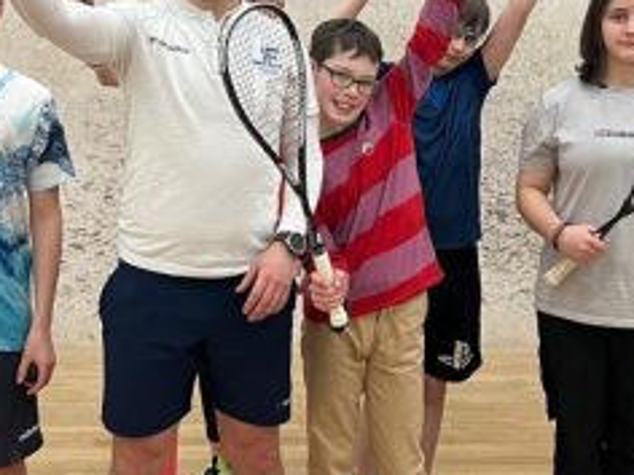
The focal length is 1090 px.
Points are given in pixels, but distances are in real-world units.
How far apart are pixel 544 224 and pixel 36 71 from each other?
242 cm

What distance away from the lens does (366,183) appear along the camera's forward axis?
1846 mm

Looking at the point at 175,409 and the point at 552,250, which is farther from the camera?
the point at 552,250

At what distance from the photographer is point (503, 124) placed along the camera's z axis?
402 centimetres

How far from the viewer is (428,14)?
5.81 ft

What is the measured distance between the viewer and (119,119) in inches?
156

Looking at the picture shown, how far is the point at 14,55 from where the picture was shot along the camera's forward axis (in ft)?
12.6

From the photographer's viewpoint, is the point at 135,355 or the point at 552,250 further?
the point at 552,250

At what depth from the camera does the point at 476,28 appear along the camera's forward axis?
84.3 inches

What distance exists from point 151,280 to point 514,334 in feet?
8.70

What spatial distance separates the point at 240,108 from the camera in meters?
1.57

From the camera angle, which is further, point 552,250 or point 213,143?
point 552,250

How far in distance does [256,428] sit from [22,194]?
56 cm

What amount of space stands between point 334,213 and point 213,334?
306mm

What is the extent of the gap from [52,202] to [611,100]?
102 centimetres

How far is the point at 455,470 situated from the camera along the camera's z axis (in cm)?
290

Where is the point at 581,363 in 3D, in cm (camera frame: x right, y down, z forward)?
(48, 23, 203)

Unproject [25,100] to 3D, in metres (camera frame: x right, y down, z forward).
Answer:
(-0.50, -0.23, 1.85)

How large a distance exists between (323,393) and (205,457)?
1176mm

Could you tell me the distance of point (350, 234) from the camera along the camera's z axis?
1.86 meters

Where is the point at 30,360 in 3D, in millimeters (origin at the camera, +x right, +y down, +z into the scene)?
(-483, 206, 1861)
